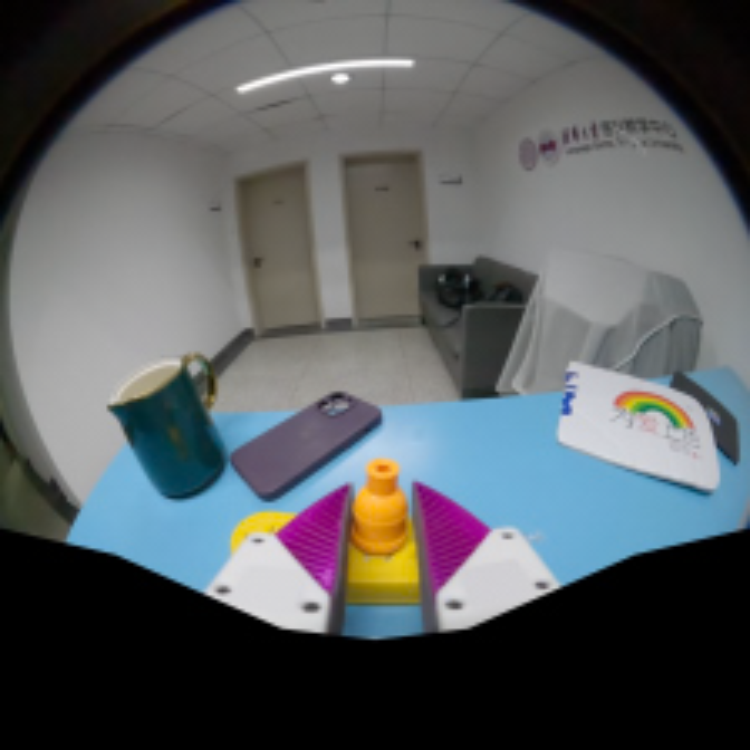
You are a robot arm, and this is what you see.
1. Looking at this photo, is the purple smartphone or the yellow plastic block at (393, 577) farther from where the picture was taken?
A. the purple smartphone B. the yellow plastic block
A. the purple smartphone
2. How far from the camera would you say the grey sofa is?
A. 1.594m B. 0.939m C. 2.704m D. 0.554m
A. 1.594m
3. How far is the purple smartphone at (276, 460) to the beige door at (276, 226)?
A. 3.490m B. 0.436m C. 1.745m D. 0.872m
A. 3.490m
